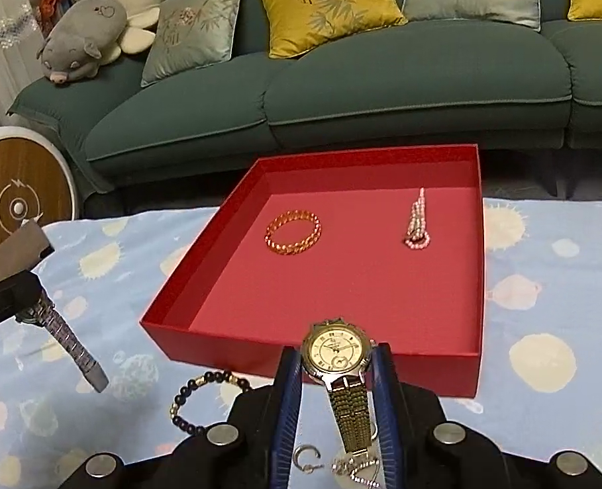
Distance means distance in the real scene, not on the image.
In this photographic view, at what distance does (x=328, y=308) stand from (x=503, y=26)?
37.76 inches

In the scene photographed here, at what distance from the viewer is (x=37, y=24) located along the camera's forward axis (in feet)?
4.210

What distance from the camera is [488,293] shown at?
0.281 m

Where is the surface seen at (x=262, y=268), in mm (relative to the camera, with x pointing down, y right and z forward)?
(23, -36, 379)

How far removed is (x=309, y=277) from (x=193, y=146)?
811 millimetres

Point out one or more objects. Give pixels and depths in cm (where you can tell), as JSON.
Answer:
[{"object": "dark bead bracelet", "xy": [192, 404]}, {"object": "silver watch", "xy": [68, 343]}, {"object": "gold watch", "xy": [339, 351], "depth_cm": 12.5}, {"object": "gold bracelet", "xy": [292, 232]}, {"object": "green sofa", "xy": [434, 85], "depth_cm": 77.6}]

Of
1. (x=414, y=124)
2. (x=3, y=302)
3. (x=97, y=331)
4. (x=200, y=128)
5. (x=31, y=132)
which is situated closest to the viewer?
(x=3, y=302)

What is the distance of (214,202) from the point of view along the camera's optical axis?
1.370 m

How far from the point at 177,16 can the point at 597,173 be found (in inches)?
58.40

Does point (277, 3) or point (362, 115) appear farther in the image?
point (277, 3)

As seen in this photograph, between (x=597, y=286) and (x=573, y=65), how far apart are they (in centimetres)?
68.2

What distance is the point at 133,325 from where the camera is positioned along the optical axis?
14.52 inches

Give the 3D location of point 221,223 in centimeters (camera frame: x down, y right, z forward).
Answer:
(-2.1, -7.7, 38.9)

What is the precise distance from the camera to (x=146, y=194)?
62.28 inches

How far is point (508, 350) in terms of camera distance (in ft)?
0.786

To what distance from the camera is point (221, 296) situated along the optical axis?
36.3 cm

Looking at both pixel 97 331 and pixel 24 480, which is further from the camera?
pixel 97 331

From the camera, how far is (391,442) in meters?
0.076
